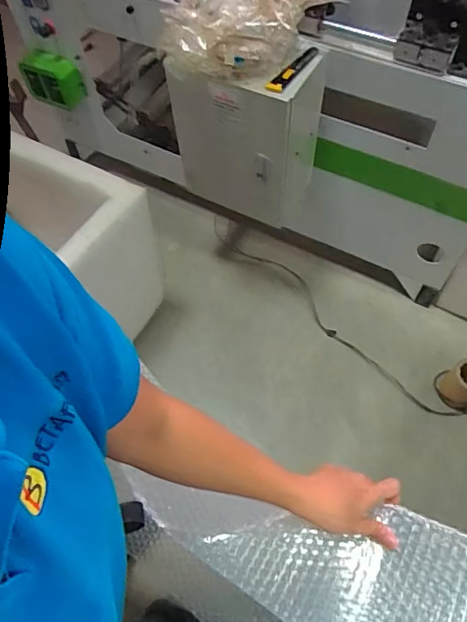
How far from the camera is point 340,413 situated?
1438 millimetres

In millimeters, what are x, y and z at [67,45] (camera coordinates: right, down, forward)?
(-506, -809, 1456)

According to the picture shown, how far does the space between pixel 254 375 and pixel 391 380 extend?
41.6cm

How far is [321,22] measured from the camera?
1.01m

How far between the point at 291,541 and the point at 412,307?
3.727 ft

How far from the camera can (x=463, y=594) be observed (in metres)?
0.48

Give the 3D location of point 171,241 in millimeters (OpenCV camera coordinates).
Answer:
(-214, -239, 1653)

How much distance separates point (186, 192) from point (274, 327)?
62.6 cm

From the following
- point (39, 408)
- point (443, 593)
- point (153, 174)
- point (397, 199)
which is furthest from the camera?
point (153, 174)

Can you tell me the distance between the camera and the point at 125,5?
1219mm

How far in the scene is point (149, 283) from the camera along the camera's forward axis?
1414 mm

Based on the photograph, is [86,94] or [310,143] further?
[86,94]

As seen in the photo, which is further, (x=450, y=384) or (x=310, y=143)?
(x=450, y=384)

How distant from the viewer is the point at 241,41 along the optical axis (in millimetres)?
938

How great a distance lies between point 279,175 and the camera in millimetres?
1131

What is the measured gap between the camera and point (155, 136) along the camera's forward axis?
160.7 cm

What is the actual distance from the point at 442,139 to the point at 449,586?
918mm

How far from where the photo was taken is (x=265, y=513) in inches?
21.99

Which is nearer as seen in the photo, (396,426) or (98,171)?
(98,171)

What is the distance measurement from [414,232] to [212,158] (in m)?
0.59

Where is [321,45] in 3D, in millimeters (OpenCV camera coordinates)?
(188, -571, 1027)

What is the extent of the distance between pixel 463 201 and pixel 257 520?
966 mm

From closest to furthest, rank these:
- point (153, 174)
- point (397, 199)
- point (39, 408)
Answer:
1. point (39, 408)
2. point (397, 199)
3. point (153, 174)
